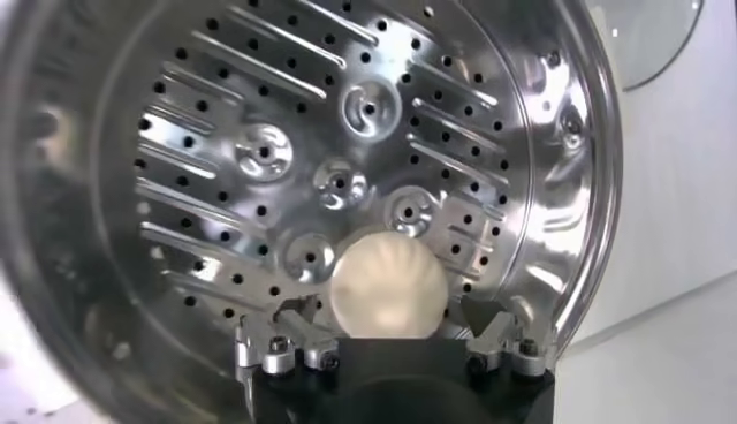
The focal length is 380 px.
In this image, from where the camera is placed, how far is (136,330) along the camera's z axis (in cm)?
20.5

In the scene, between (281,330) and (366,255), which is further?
(366,255)

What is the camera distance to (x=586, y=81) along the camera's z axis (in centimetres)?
20.9

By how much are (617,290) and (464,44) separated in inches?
16.62

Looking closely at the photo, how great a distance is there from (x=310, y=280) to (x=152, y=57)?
0.161m

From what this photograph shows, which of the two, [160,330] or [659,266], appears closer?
[160,330]

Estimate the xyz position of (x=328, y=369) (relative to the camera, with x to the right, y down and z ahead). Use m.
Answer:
(-0.017, 0.061, 0.151)

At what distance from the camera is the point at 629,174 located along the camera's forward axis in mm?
491

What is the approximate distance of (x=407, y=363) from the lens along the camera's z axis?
15.4 cm

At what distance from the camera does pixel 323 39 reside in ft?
0.776

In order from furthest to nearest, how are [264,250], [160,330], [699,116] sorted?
[699,116], [264,250], [160,330]

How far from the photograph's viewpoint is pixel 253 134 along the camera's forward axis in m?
0.237

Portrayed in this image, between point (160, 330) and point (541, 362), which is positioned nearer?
point (541, 362)

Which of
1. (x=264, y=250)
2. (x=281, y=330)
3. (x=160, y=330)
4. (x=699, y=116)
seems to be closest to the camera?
(x=281, y=330)

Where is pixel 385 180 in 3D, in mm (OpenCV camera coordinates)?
(8, -25, 260)

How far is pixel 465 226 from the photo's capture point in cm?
27.6

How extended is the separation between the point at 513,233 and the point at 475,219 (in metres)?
0.030

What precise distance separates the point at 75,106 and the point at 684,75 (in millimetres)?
648

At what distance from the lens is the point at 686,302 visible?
21.10 inches

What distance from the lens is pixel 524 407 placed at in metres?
0.136

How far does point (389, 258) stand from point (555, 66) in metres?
0.153

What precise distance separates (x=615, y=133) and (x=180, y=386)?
0.893ft

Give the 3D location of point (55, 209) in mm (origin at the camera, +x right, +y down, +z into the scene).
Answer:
(-150, -3, 179)
